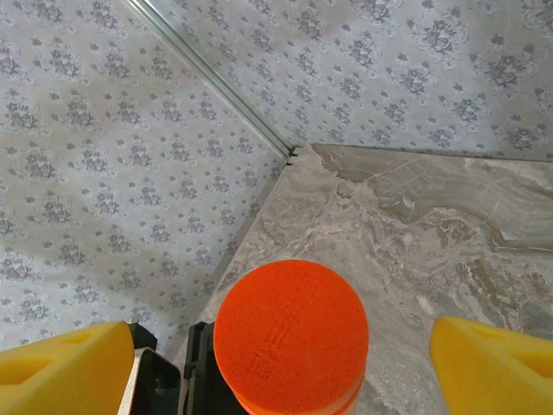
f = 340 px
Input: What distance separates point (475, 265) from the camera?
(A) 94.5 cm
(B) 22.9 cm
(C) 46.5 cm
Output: C
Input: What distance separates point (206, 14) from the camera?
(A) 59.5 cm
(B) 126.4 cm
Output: A
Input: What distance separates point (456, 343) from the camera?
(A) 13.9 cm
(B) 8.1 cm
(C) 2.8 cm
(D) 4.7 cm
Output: B
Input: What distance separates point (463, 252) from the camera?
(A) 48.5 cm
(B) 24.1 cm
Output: A
